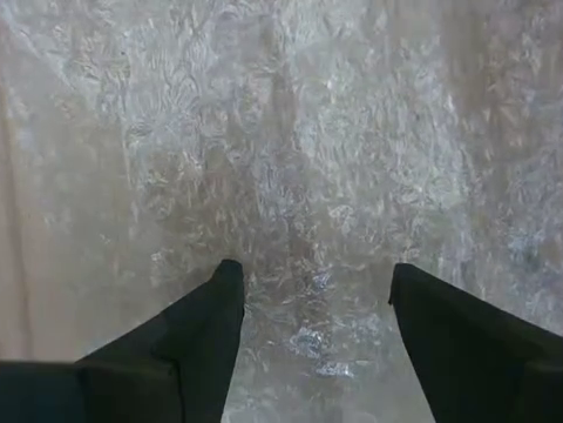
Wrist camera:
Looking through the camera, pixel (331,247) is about 11 cm away.
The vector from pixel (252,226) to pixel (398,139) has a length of 5 cm.
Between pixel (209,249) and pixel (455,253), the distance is 8 cm.
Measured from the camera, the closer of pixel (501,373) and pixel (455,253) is pixel (501,373).
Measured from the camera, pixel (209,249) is 11 cm away.
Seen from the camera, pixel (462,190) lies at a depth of 12 cm.
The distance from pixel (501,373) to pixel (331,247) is 6 cm.
